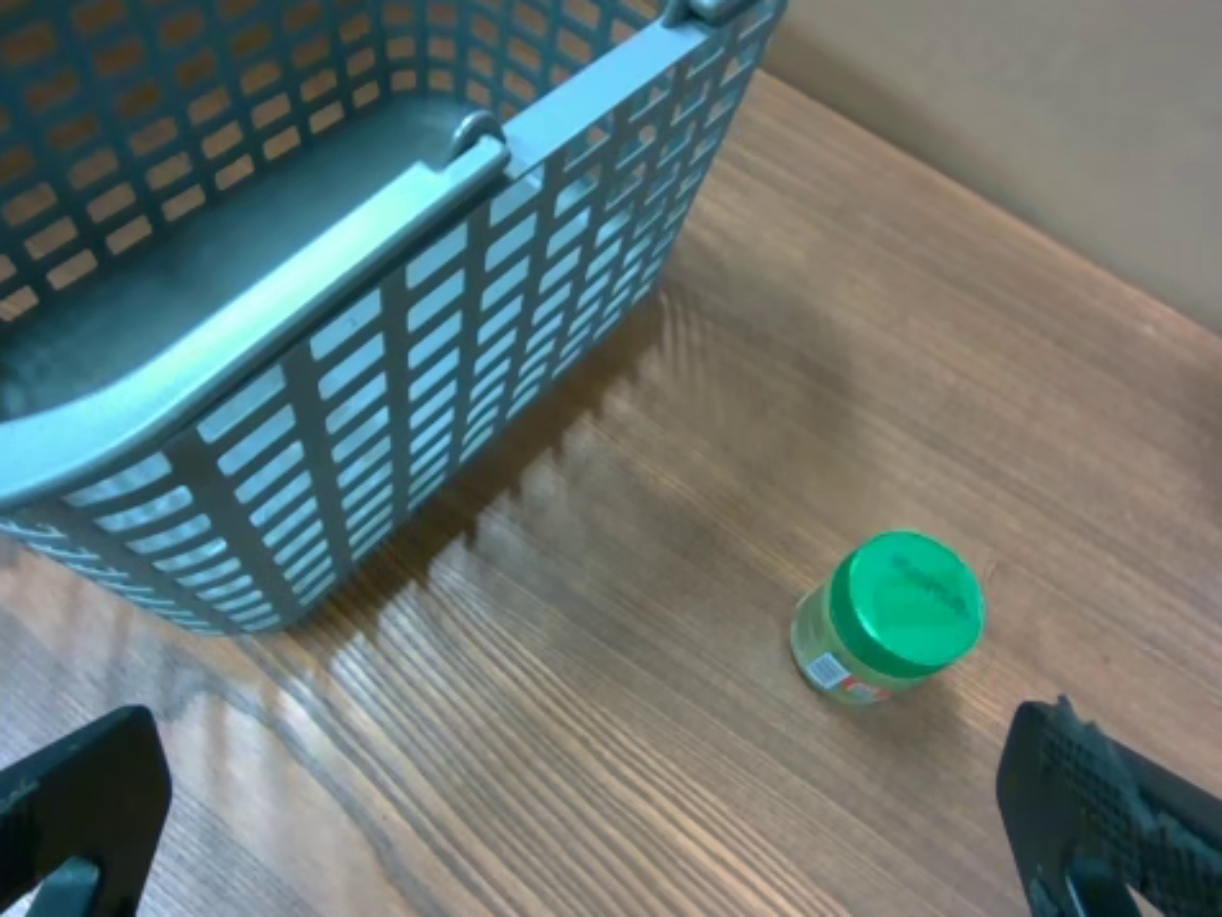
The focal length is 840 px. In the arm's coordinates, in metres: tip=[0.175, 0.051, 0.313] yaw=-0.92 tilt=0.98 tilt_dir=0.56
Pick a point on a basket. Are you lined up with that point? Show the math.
Basket: pixel (278, 299)
Spot straight below the gripper: (490, 880)
Gap right in the picture ≈ -0.062 m
Gap up in the picture ≈ 0.105 m
Picture right, in the arm's axes = (cos(yaw), sin(yaw)) = (cos(-0.92), sin(-0.92)) = (0.606, -0.796)
Picture up, in the arm's axes = (-sin(yaw), cos(yaw)) = (0.796, 0.606)
Move = gap right * picture right + gap up * picture up = -0.062 * (0.606, -0.796) + 0.105 * (0.796, 0.606) = (0.046, 0.113) m
Target = tip + move = (0.175, 0.051) + (0.046, 0.113) = (0.221, 0.164) m
Length of the move = sqrt(0.046^2 + 0.113^2) = 0.122 m
Lined up (within 0.02 m)? 0.122 >= 0.02, so no
